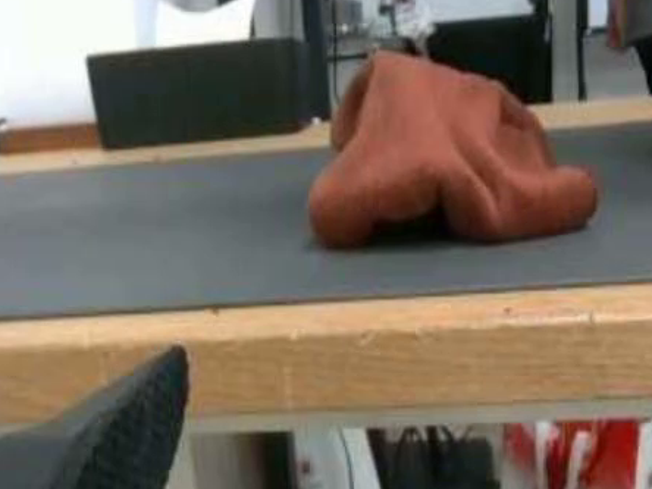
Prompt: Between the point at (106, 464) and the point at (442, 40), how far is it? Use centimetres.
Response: 293.1 cm.

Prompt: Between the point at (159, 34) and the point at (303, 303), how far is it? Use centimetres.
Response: 71.8 cm.

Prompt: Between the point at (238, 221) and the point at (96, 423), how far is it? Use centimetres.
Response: 32.7 cm.

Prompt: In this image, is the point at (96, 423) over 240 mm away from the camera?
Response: No.

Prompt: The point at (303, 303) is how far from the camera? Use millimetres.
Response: 277 mm.

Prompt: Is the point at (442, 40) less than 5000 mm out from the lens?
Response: Yes.

